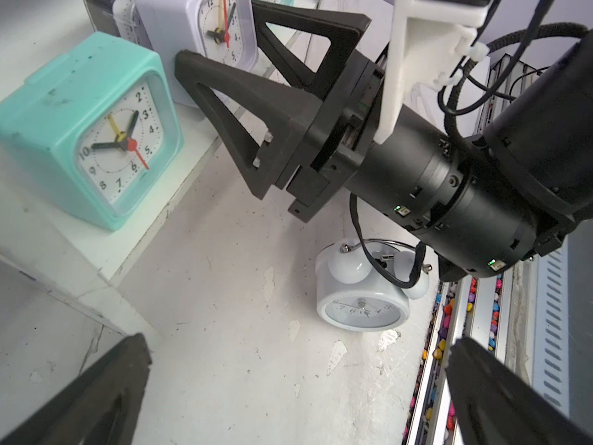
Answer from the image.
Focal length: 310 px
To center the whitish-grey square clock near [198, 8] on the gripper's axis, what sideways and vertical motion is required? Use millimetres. 50 millimetres to the left / 89 millimetres up
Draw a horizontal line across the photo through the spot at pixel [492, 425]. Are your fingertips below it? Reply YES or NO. NO
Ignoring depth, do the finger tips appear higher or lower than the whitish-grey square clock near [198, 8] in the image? lower
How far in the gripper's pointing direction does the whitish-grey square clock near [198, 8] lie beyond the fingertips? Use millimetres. about 103 millimetres
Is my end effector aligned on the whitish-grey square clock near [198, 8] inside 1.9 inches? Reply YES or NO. NO
